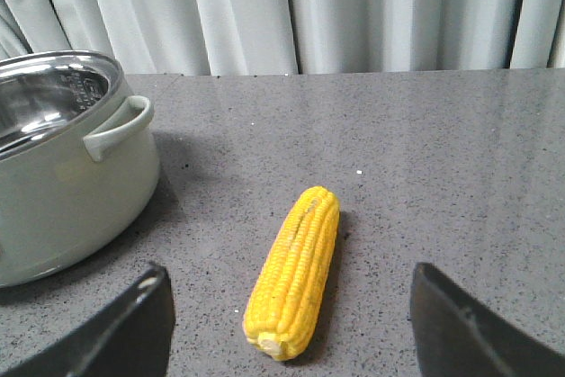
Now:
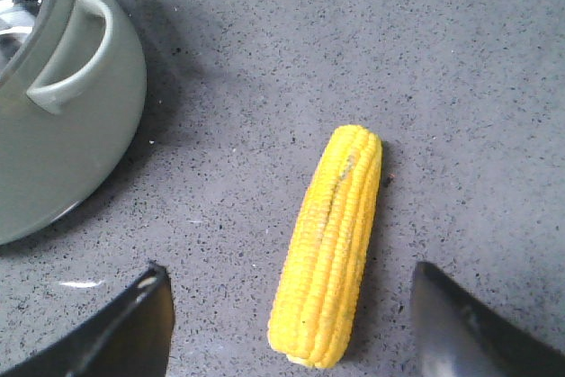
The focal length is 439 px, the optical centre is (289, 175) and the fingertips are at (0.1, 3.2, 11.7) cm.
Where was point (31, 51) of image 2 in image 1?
[92, 115]
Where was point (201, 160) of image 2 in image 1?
[196, 229]
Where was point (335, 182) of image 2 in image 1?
[301, 214]
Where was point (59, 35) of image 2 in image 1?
[111, 113]
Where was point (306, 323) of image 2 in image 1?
[275, 298]
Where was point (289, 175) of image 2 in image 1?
[267, 235]
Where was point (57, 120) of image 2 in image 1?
[95, 168]
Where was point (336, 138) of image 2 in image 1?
[303, 194]
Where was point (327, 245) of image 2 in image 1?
[294, 249]
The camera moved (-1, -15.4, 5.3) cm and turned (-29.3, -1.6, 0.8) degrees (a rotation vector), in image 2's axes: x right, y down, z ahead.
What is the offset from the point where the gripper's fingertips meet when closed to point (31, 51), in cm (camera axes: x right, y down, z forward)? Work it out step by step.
Same point in image 1: (92, 115)
Lens distortion: small
With the camera's turn undone = (92, 115) rotated by (29.3, 1.6, -0.8) degrees = (59, -150)
Shift in y = -150 - 51 = -201 px
Pixels from centre = -150 - 175 = -325 px
Depth = (focal length * move down - pixels from centre * move ahead) / shift = (439 * (-15.4) - (-325) * 5.3) / (-201) = (-6760.6 - (-1722.5)) / (-201) = -5038.1 / (-201) = 25.1 cm
Right of the camera: about -14.5 cm
Down from the camera: about -7.0 cm
From the fingertips = (right, down, depth) - fingertips = (-14.5, -7.0, 25.1) - (0.1, 3.2, 11.7) = (-14.6, -10.2, 13.4) cm
Is that point where the fingertips would close? no
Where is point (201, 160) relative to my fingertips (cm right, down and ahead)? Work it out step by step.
Same point in image 1: (196, 229)
Lens distortion: small
With the camera's turn undone = (196, 229) rotated by (29.3, 1.6, -0.8) degrees = (202, -3)
Shift in y = -3 - 160 = -163 px
Pixels from centre = -3 - 175 = -178 px
Depth = (focal length * move down - pixels from centre * move ahead) / shift = (439 * (-15.4) - (-178) * 5.3) / (-163) = (-6760.6 - (-943.4)) / (-163) = -5817.2 / (-163) = 35.7 cm
Right of the camera = (x - centre x) * depth / focal length = (201 - 289) * 35.7 / 439 = -7.2 cm
Down from the camera = (y - centre y) * depth / focal length = (160 - 175) * 35.7 / 439 = -1.2 cm
From the fingertips = (right, down, depth) - fingertips = (-7.2, -1.2, 35.7) - (0.1, 3.2, 11.7) = (-7.3, -4.4, 24.0) cm
Is that point where the fingertips would close? no
